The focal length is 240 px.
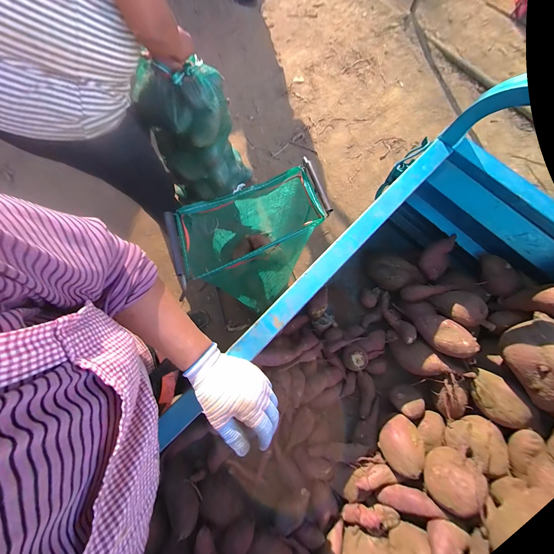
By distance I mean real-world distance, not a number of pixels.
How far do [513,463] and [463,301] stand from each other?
328 mm

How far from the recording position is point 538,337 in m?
0.453

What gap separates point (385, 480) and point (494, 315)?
1.463ft

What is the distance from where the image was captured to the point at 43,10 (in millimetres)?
432

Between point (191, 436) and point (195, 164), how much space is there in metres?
0.993

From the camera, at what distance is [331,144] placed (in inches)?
57.82

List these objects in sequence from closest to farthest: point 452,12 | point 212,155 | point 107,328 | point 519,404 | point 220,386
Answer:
point 107,328 < point 220,386 < point 519,404 < point 212,155 < point 452,12

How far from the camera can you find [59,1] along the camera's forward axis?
436 mm

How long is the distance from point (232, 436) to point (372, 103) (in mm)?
1930

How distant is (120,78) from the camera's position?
0.582m

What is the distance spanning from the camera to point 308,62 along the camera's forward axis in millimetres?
1611

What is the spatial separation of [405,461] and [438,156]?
0.597 m

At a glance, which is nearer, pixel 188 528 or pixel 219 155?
pixel 188 528

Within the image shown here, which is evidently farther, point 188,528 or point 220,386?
point 188,528

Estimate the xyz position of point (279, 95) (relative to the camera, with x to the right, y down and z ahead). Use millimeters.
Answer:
(16, -1154, 1539)

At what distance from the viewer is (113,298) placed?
0.871ft

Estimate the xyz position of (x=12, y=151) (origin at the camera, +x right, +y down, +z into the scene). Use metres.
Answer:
(-1.559, -0.740, 1.429)

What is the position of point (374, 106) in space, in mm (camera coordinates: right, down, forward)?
(620, -1085, 1543)

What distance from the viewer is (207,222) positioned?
130.6 cm

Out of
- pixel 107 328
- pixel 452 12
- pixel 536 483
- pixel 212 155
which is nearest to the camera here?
pixel 107 328

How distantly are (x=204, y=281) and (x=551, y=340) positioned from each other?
1195 millimetres

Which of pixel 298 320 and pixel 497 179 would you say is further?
pixel 298 320

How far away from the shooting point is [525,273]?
0.528 m
